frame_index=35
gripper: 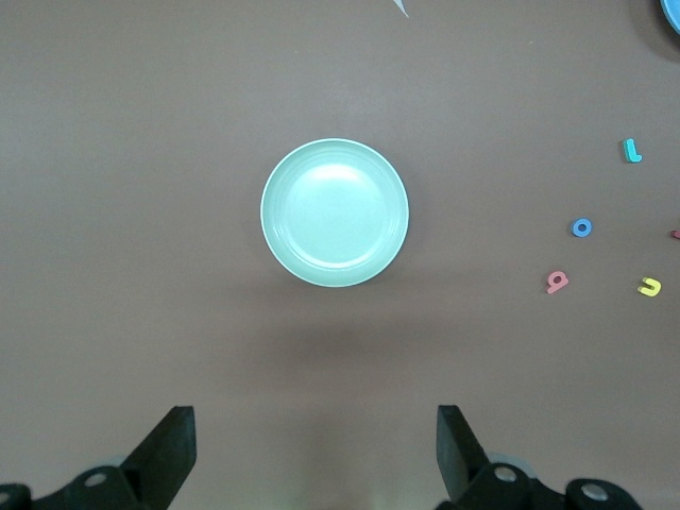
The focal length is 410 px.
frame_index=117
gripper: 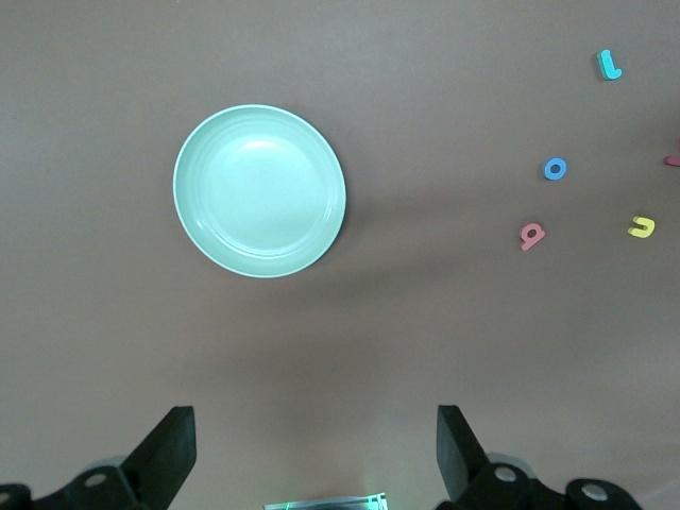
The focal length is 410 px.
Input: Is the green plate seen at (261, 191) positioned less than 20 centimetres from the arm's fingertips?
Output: Nope.
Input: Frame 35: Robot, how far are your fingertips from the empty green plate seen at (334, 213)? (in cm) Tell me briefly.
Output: The gap is 42.1 centimetres.
